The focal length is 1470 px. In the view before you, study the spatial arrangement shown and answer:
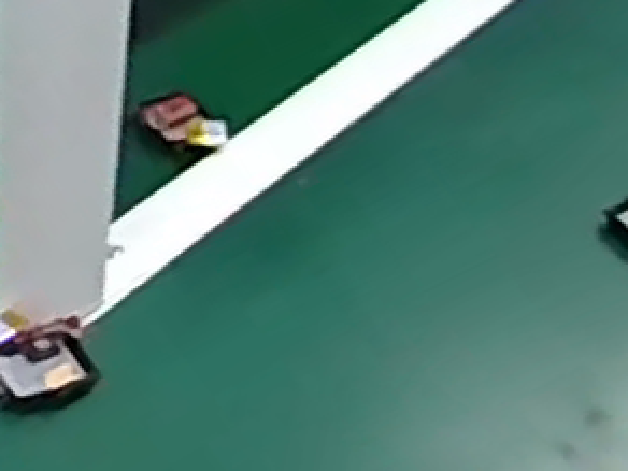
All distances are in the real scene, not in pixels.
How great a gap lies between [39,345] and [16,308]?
2.3cm

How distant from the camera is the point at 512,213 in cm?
78.5

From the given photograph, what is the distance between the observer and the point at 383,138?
823mm

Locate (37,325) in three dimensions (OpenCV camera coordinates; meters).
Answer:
(-0.125, 0.041, 0.655)

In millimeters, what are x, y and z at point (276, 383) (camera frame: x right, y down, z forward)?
(-17, 66, 649)

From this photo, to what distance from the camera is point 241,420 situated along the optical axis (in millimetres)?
634

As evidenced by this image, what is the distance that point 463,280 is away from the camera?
728 mm

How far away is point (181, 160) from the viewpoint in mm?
784

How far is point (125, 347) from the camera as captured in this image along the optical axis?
0.66m

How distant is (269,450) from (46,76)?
0.598 ft

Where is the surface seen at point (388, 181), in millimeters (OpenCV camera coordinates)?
(39, -28, 784)

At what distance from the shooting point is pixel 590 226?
789mm

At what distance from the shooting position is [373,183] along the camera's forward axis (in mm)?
780

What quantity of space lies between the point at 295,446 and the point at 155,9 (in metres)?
1.40

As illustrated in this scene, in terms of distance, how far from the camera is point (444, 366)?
67.4cm
